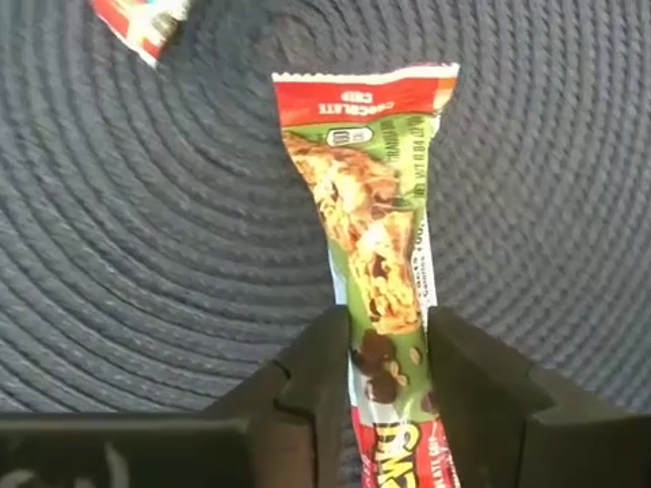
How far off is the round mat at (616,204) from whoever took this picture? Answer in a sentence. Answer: From the lens, the round mat at (616,204) is about 0.128 meters away.
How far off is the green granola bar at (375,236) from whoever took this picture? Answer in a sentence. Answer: From the lens, the green granola bar at (375,236) is about 0.099 meters away.
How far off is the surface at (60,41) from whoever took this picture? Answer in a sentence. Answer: From the lens, the surface at (60,41) is about 0.114 meters away.
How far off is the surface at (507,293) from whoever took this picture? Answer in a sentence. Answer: From the lens, the surface at (507,293) is about 0.125 meters away.
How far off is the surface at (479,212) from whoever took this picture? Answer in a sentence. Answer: From the lens, the surface at (479,212) is about 0.125 meters away.
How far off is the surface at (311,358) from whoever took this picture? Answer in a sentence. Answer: From the lens, the surface at (311,358) is about 0.075 meters away.
